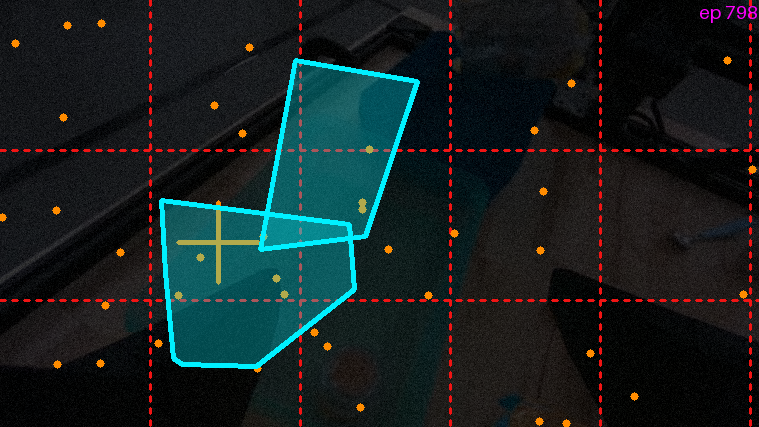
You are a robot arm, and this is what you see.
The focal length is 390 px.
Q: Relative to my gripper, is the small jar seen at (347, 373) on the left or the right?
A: Should be left.
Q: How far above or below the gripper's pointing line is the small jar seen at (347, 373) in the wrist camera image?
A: Go 114 mm down.
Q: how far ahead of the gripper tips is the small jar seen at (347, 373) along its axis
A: About 90 mm along the axis.
